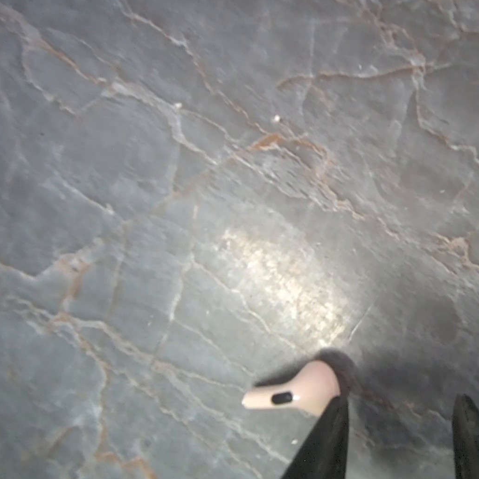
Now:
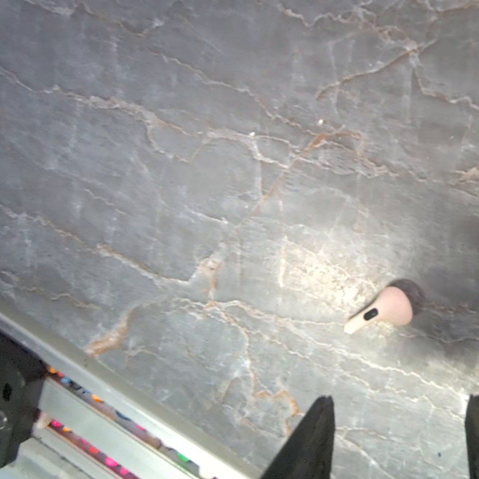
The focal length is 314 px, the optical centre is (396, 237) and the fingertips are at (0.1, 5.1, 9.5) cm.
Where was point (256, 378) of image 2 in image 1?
[105, 433]
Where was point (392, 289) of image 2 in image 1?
[321, 364]
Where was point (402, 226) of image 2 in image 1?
[353, 285]
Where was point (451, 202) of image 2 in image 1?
[423, 272]
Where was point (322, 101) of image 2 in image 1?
[284, 93]
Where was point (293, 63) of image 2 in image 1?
[257, 30]
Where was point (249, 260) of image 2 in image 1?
[132, 273]
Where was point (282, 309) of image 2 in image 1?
[164, 350]
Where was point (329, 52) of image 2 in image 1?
[309, 33]
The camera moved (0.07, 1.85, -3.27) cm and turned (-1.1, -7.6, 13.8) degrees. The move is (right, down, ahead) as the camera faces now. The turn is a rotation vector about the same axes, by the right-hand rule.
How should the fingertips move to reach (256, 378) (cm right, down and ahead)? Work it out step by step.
In image 1: (105, 433)
Lens distortion: small
Corrected for the turn = (105, 433) rotated by (1.1, 7.6, -13.8) degrees = (223, 459)
Shift in y = 459 − 378 = 81 px
Pixels from centre = 459 − 237 = 222 px
Depth = (focal length × move down − pixels from centre × move ahead) / shift = (314 × 1.85 − 222 × (-3.27)) / 81 = (580.9 − (-725.94)) / 81 = 1306.84 / 81 = 16.1 cm
Right of the camera ≈ -7.3 cm
Down from the camera ≈ 6.8 cm
From the fingertips = (right, down, depth) − fingertips = (-7.3, 6.8, 16.1) − (0.1, 5.1, 9.5) = (-7.4, 1.7, 6.6) cm
Between the fingers? no
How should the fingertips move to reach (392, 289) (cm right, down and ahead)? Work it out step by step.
In image 1: (321, 364)
Lens distortion: small
Corrected for the turn = (321, 364) rotated by (1.1, 7.6, -13.8) degrees = (395, 364)
Shift in y = 364 − 289 = 75 px
Pixels from centre = 364 − 237 = 127 px
Depth = (focal length × move down − pixels from centre × move ahead) / shift = (314 × 1.85 − 127 × (-3.27)) / 75 = (580.9 − (-415.29)) / 75 = 996.19 / 75 = 13.3 cm
Right of the camera ≈ -0.2 cm
Down from the camera ≈ 2.0 cm
From the fingertips = (right, down, depth) − fingertips = (-0.2, 2.0, 13.3) − (0.1, 5.1, 9.5) = (-0.3, -3.1, 3.8) cm
Between the fingers? no
